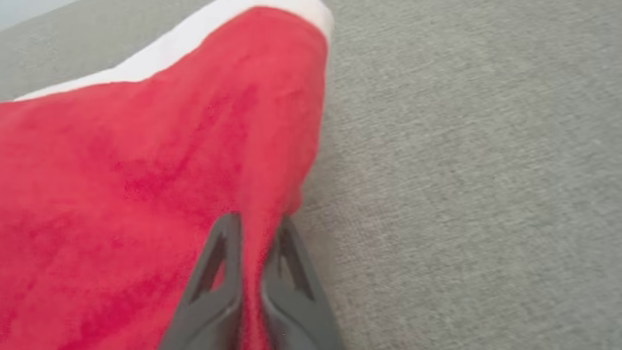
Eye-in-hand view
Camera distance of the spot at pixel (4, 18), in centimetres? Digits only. 50.3
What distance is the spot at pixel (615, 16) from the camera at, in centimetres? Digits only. 20.9
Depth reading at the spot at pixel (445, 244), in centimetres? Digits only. 14.9
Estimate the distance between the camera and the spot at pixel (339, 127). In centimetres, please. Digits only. 18.9
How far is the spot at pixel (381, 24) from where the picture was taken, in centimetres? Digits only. 23.3
